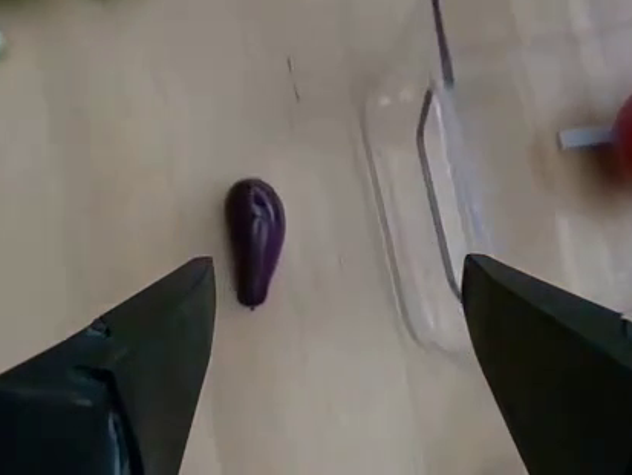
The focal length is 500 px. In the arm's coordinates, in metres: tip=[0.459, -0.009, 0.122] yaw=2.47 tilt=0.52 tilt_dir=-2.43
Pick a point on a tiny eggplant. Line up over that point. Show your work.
Tiny eggplant: at (254, 236)
Where the gripper would land: (278, 277)
Offset right in the image: about -0.012 m
Offset up in the image: about 0.018 m
Image right, in the arm's axes = (cos(yaw), sin(yaw)) = (cos(2.47), sin(2.47)) = (-0.783, 0.622)
Image up, in the arm's axes = (-sin(yaw), cos(yaw)) = (-0.622, -0.783)
Move = offset right * image right + offset up * image up = -0.012 * (-0.783, 0.622) + 0.018 * (-0.622, -0.783) = (-0.002, -0.022) m
Goal = tip + move = (0.459, -0.009) + (-0.002, -0.022) = (0.457, -0.031) m
Length of the move = sqrt((-0.002)^2 + (-0.022)^2) = 0.022 m
Already lined up (within 0.02 m)? 0.022 >= 0.02, so no
